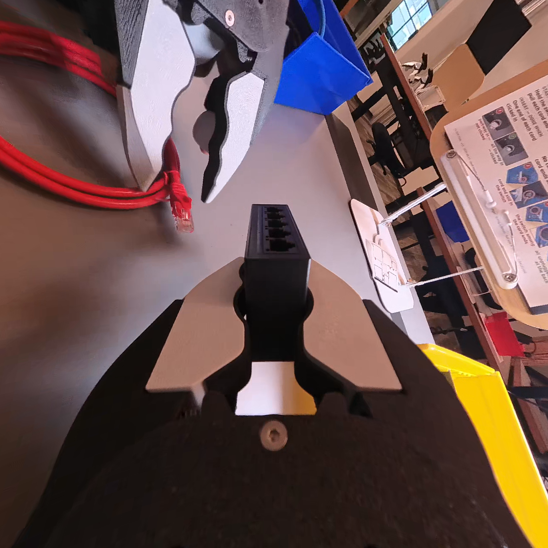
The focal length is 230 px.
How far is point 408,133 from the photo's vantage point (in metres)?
1.63

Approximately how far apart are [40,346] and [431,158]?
2.01 meters

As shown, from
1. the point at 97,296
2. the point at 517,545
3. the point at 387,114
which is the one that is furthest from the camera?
the point at 387,114

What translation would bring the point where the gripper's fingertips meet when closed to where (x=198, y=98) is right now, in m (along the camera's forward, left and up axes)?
(0.100, 0.080, 0.178)

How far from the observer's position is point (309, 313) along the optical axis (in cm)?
8.9

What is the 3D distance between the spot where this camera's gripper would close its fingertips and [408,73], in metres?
2.65

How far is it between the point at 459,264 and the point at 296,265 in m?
1.79

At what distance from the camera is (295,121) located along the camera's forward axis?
397mm

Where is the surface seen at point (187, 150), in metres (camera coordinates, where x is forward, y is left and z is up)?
(0.211, 0.079, 0.113)

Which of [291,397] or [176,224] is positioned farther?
[291,397]

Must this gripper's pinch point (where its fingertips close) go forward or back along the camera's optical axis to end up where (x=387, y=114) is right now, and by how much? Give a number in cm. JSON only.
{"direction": "forward", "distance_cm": 434.0}

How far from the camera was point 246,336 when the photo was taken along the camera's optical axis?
0.08m

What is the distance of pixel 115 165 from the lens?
0.532 feet

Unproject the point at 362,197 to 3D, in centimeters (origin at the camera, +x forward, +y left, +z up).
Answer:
(50.5, -19.4, 16.8)

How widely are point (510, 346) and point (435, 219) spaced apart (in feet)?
2.68

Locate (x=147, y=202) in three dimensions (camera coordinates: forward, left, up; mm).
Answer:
(161, 88, 50)

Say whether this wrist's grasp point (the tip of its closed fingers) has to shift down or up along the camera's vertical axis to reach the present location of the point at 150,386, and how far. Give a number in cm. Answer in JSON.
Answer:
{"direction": "down", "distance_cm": 3.9}

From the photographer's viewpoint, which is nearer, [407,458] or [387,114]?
[407,458]

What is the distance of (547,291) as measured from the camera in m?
0.29

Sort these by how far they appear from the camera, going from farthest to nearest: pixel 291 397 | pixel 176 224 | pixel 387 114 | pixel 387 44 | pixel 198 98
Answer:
pixel 387 114
pixel 387 44
pixel 198 98
pixel 291 397
pixel 176 224

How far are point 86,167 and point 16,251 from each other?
6.8 centimetres

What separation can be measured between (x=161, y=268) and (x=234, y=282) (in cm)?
8.4

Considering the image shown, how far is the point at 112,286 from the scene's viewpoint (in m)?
0.14

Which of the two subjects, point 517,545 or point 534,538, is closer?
point 517,545

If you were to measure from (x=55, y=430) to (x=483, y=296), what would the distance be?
1.95 metres

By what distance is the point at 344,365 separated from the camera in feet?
0.22

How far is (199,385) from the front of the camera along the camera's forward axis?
0.06 metres
